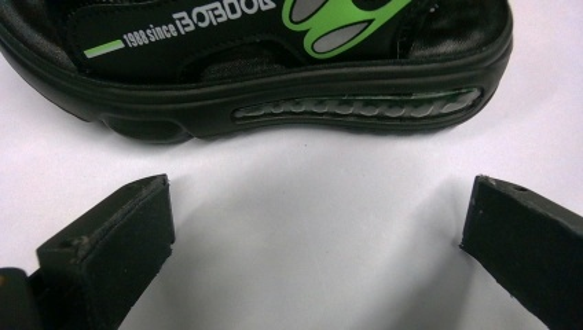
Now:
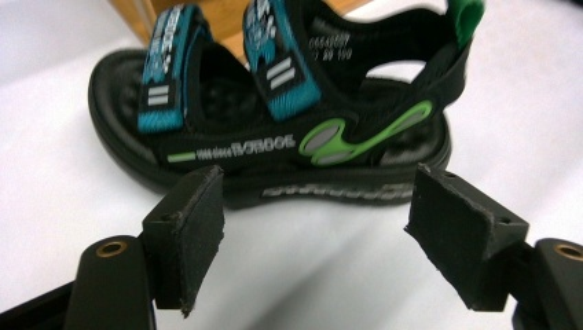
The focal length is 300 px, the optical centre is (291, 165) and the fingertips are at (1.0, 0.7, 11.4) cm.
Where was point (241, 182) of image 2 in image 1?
[200, 93]
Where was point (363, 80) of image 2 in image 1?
out of view
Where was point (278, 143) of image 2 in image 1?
[247, 3]
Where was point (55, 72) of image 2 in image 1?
out of view
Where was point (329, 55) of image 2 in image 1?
out of view
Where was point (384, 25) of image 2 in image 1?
out of view
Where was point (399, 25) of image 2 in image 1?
out of view
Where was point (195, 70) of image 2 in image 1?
out of view
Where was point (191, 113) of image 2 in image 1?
out of view
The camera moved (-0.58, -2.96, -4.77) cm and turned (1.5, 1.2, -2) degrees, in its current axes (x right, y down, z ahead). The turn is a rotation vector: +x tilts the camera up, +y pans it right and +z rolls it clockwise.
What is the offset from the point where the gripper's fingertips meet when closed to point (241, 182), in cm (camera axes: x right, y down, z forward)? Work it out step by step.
In image 1: (200, 93)
Lens distortion: small
Corrected for the turn = (200, 93) rotated by (-1.5, -1.2, 2) degrees = (196, 98)
Parallax in y = 98 − 182 = -84 px
Pixels from centre = 98 − 165 = -67 px
Depth = (focal length × move down − pixels from centre × move ahead) / parallax = (300 × (-2.96) − (-67) × (-4.77)) / (-84) = (-888 − 319.59) / (-84) = -1207.59 / (-84) = 14.4 cm
Right of the camera = (x − centre x) × depth / focal length = (241 − 291) × 14.4 / 300 = -2.4 cm
Down from the camera = (y − centre y) × depth / focal length = (182 − 165) × 14.4 / 300 = 0.8 cm
From the fingertips = (right, down, depth) − fingertips = (-2.4, 0.8, 14.4) − (1.0, 0.7, 11.4) = (-3.4, 0.1, 3.0) cm
Between the fingers? no
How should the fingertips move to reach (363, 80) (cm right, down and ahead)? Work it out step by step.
In image 1: out of view, so can't triangulate
Estimated depth ≈ 16.2 cm
Right of the camera = (x − centre x) × depth / focal length = (363 − 291) × 16.2 / 300 = 3.9 cm
Down from the camera = (y − centre y) × depth / focal length = (80 − 165) × 16.2 / 300 = -4.6 cm
From the fingertips = (right, down, depth) − fingertips = (3.9, -4.6, 16.2) − (1.0, 0.7, 11.4) = (2.9, -5.3, 4.8) cm
Between the fingers? no
